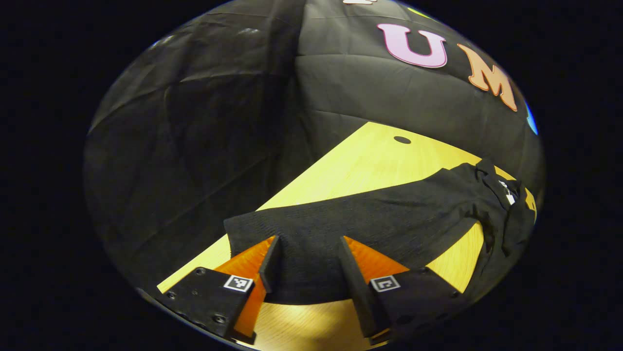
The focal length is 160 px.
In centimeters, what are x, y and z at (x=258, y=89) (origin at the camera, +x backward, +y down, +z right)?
(-40.5, -32.1, -17.3)

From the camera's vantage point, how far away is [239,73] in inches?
12.31

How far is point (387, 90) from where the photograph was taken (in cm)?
45.2

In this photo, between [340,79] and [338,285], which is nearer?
[338,285]

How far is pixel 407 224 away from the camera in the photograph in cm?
13.5

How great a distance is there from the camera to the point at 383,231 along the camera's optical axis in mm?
132

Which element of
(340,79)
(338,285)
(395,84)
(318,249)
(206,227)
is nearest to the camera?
(338,285)

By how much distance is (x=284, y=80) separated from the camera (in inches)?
19.67

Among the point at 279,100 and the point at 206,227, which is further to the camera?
the point at 279,100

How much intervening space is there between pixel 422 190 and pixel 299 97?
66.0cm

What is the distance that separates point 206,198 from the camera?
0.346 m

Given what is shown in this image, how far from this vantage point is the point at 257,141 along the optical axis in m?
0.484

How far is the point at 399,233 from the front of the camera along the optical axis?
0.416 feet

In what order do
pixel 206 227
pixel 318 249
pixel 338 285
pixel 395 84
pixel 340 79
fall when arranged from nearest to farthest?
pixel 338 285 < pixel 318 249 < pixel 206 227 < pixel 395 84 < pixel 340 79

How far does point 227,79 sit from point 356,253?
486 mm

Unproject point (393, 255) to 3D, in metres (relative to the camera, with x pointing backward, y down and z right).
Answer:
(-0.108, 0.080, 0.074)

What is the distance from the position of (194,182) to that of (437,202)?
49.1 cm

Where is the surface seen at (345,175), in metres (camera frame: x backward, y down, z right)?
(-0.215, -0.002, 0.049)

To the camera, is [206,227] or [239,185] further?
[239,185]

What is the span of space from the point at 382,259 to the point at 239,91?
1.654ft

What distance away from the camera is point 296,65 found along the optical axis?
0.530m

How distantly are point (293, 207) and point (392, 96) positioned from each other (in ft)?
1.916

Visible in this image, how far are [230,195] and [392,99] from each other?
0.689 m
